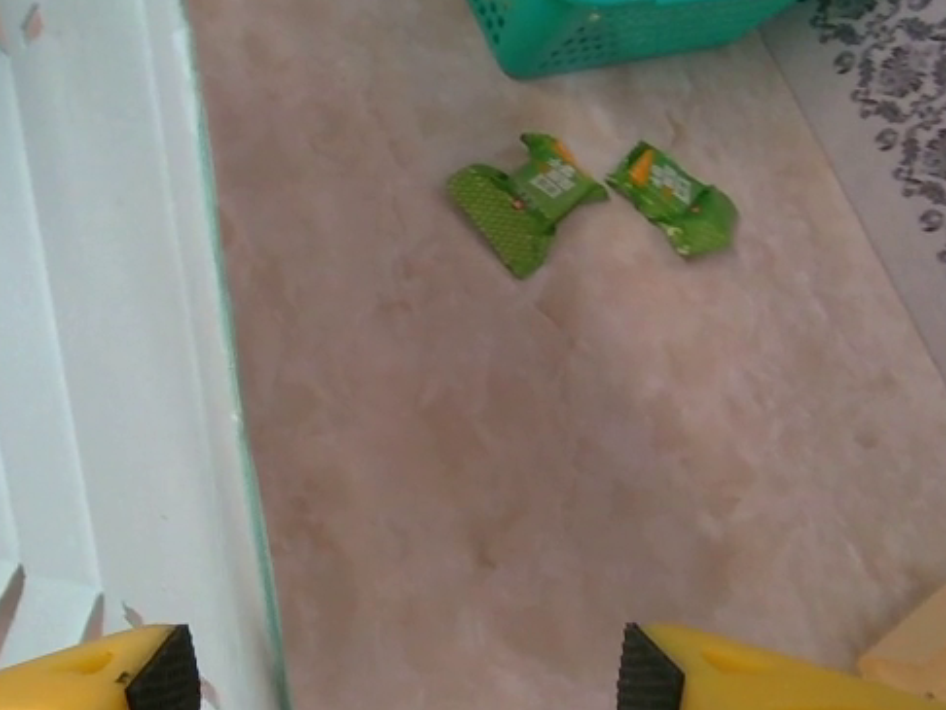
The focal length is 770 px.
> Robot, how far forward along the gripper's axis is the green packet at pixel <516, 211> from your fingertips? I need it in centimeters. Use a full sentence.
The forward offset of the green packet at pixel <516, 211> from the gripper's fingertips along the gripper's axis is 35.5cm.
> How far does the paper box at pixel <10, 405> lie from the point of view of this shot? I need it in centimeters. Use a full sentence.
The z-distance from the camera to the paper box at pixel <10, 405> is 22.5cm.
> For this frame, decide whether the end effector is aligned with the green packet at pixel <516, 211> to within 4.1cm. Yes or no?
No.
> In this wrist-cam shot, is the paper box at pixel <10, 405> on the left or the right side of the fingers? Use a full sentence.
To line up with the paper box at pixel <10, 405>, the gripper must shift left.
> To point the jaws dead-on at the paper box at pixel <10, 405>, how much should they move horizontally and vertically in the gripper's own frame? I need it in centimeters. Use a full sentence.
Aligning the claw with the paper box at pixel <10, 405> in the tool frame takes 11.7cm to the left and 3.3cm down.
